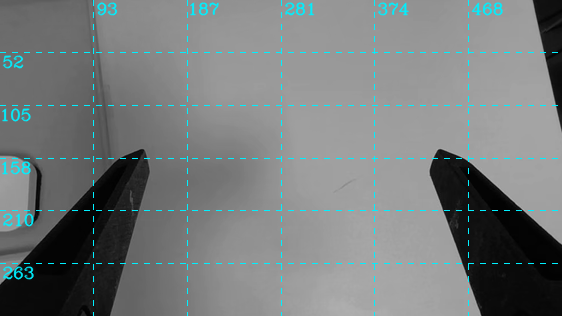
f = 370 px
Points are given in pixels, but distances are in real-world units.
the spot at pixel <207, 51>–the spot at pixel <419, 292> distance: 29 centimeters
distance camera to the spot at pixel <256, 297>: 31 centimeters
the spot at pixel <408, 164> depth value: 34 centimeters
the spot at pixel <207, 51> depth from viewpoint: 34 centimeters
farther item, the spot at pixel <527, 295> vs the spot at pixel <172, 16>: the spot at pixel <172, 16>
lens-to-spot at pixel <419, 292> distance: 32 centimeters
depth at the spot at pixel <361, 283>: 32 centimeters
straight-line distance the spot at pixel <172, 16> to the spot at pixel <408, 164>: 26 centimeters
